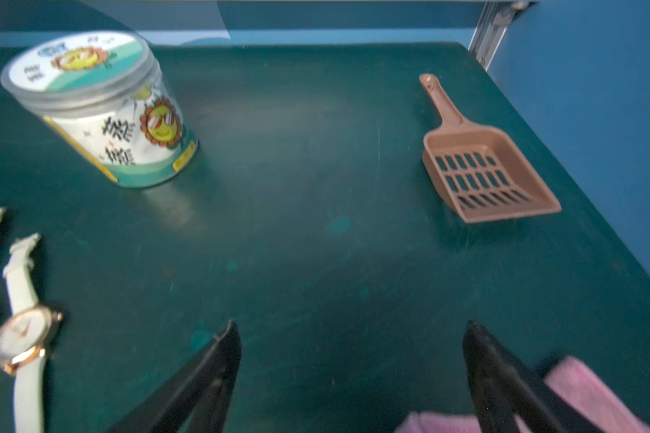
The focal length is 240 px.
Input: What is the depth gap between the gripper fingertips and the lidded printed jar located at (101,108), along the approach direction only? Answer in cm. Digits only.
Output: 11.6
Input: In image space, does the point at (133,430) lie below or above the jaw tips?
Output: below
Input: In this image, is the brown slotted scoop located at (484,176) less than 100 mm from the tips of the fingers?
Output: no
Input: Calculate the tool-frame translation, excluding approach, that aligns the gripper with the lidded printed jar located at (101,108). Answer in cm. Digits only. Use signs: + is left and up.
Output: 17.4, 6.7
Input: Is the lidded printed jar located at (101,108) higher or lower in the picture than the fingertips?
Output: higher
